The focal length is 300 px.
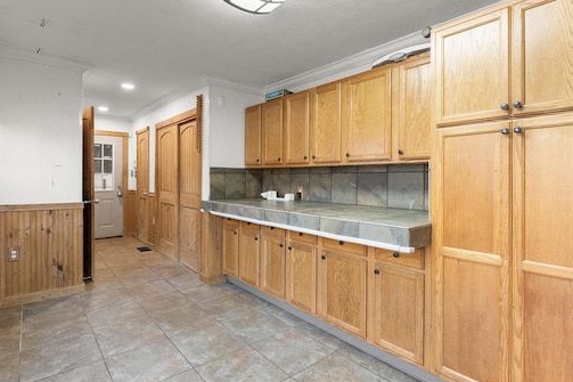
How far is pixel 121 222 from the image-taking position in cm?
615

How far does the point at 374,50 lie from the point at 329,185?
4.61 feet

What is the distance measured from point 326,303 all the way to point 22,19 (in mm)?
3320

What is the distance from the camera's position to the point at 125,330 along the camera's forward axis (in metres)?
2.51

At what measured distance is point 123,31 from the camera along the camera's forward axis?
2392 millimetres

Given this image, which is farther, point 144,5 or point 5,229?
point 5,229

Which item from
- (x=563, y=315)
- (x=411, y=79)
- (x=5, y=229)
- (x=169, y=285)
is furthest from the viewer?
(x=169, y=285)

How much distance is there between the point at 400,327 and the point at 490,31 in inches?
72.3

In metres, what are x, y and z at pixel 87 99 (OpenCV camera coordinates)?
(-3.15, -1.44, 4.49)

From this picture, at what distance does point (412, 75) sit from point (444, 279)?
4.88 ft

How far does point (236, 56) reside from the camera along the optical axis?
2.97m

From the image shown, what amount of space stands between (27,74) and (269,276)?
3.19m

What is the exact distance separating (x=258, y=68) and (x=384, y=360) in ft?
9.83

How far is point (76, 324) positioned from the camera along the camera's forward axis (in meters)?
2.56

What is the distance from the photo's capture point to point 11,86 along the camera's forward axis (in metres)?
2.77

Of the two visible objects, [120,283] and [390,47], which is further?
[120,283]

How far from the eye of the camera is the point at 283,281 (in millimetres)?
2920

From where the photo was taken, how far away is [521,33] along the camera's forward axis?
1554 millimetres

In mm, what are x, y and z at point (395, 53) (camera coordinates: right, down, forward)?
(873, -1116, 2435)

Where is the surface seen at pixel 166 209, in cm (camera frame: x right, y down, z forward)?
(-198, 29, 482)

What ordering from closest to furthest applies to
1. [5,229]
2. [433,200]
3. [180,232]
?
[433,200]
[5,229]
[180,232]

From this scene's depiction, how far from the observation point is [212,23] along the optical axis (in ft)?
7.55

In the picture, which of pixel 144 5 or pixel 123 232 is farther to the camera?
pixel 123 232
